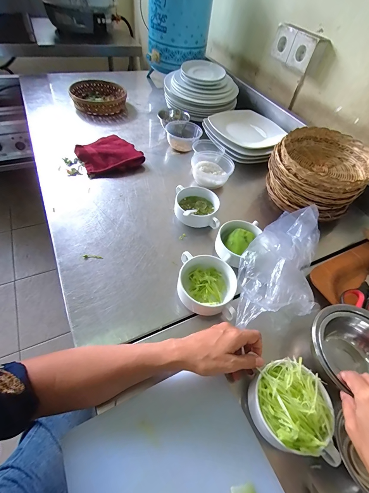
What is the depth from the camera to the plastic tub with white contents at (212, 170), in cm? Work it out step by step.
Edge pixels: (191, 170), (234, 170)
Physical size across the line of sight ≈ 12.0 cm
Size in pixels = 234 − 191 = 43 px
Focal length ≈ 240 px
Depth = focal length × physical size ÷ size in pixels = 240 × 12.0 ÷ 43 = 67.0 cm
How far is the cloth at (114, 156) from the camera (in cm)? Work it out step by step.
Edge pixels: (83, 166), (143, 152)
Physical size across the line of sight ≈ 17.8 cm
Size in pixels = √((143 − 83)² + (166 − 152)²) = 62 px
Depth = focal length × physical size ÷ size in pixels = 240 × 17.8 ÷ 62 = 68.9 cm
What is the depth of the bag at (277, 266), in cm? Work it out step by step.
Edge pixels: (288, 212), (280, 321)
Physical size across the line of sight ≈ 21.3 cm
Size in pixels = √((288 − 280)² + (321 − 212)²) = 109 px
Depth = focal length × physical size ÷ size in pixels = 240 × 21.3 ÷ 109 = 46.9 cm
